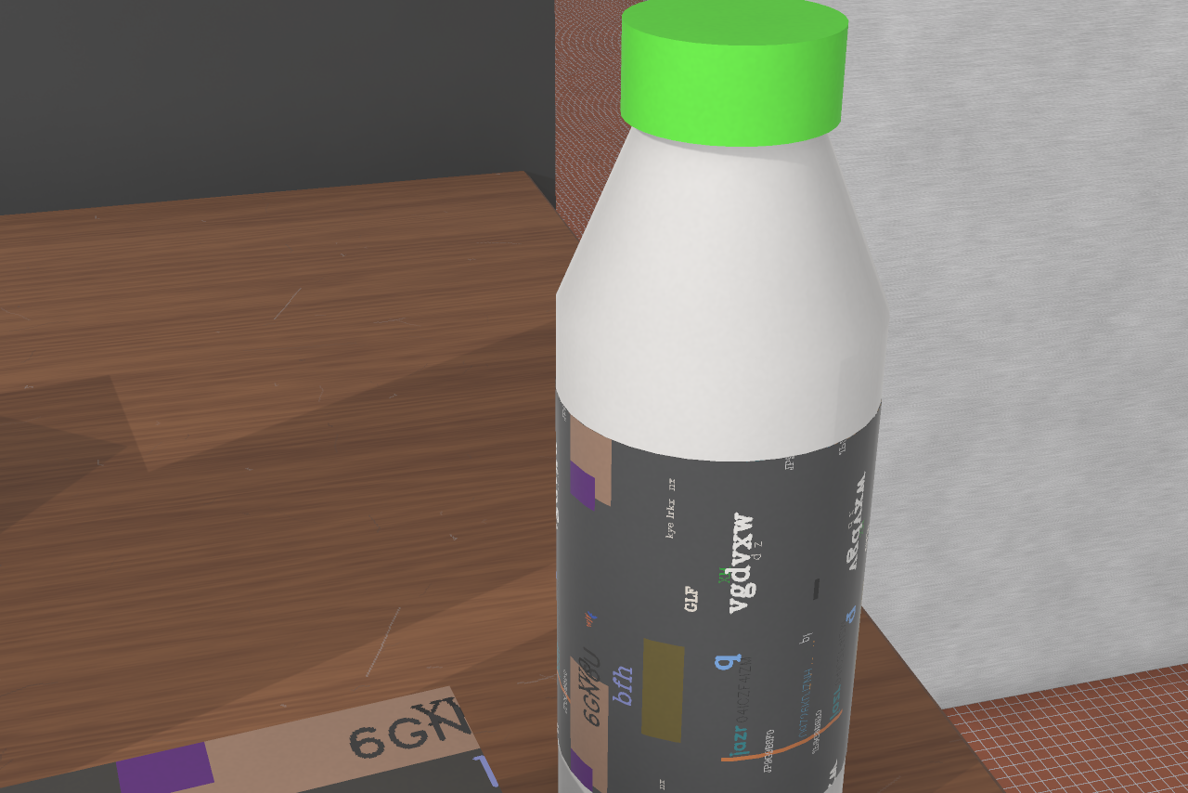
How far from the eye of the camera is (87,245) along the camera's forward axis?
0.496 meters

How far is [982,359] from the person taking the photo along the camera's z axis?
130.7 cm

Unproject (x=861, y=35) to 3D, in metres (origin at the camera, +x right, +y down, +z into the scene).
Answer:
(0.197, -0.266, 1.146)

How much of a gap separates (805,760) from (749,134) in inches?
3.88

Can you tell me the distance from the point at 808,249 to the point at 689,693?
6.8 centimetres

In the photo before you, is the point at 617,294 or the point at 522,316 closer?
the point at 617,294

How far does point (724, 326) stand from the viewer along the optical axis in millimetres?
203

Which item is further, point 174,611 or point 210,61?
point 210,61

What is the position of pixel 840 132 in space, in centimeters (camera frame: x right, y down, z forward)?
(18.6, -20.0, 117.6)

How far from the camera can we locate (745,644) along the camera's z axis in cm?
22.3

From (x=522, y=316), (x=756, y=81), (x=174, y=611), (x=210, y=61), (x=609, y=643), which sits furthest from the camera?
(x=210, y=61)

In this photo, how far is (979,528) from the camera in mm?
1388

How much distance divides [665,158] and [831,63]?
24mm

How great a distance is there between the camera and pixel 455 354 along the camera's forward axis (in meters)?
0.425

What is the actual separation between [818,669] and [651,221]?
7.3cm

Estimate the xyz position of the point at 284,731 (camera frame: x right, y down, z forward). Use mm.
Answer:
(-46, 50, 231)

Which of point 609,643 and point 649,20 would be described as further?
point 609,643

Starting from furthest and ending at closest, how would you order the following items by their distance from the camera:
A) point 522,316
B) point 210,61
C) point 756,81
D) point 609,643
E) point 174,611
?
point 210,61 > point 522,316 > point 174,611 > point 609,643 > point 756,81

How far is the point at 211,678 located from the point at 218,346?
152mm

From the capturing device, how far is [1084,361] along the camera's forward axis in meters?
1.338

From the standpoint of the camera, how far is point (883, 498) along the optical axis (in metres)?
1.342

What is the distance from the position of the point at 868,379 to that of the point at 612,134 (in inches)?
115.50

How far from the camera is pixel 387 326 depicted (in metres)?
0.442
